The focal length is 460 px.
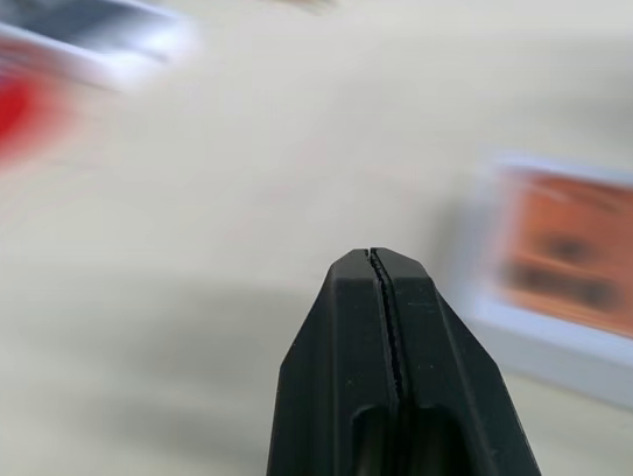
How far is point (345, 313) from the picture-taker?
69mm

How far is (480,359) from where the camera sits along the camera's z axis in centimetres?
6.6

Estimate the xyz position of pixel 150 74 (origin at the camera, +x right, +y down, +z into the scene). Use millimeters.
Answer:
(-133, -132, 367)

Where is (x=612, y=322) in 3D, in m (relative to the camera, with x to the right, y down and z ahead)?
(0.097, 0.028, 0.148)

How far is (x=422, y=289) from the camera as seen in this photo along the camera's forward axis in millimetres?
74

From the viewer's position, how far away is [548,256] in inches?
6.57

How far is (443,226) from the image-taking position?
20.1 centimetres

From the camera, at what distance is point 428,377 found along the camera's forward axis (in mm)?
60

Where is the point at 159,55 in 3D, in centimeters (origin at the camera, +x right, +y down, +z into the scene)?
(-13.4, -15.6, 38.9)

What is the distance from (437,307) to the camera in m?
0.07

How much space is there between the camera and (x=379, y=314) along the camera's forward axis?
69 millimetres

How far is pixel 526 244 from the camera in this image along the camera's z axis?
17.5 centimetres
